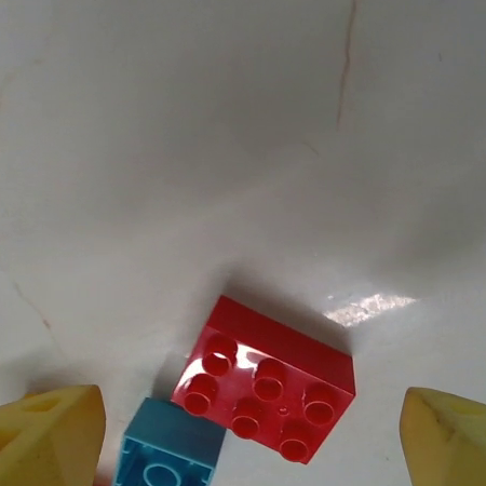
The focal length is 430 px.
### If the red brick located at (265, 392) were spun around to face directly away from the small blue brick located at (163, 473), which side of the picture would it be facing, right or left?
right

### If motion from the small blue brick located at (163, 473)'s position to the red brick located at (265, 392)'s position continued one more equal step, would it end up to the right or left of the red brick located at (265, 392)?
right

